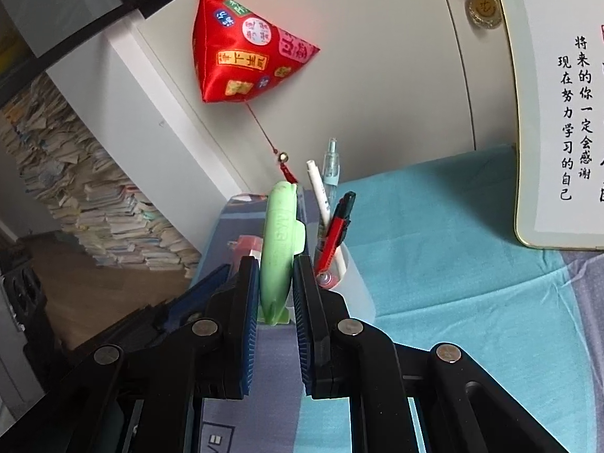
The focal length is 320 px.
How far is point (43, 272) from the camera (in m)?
1.94
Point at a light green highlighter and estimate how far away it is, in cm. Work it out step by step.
Location: (284, 236)
Edge pixels: (274, 324), (290, 183)
Size in the image = √((290 − 274)² + (324 − 183)²) = 142 px
True size ≈ 6.0 cm
Depth = focal length × true size ÷ size in the image = 320 × 6.0 ÷ 142 = 13.5 cm
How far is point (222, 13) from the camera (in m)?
0.42
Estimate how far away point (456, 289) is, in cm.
24.3
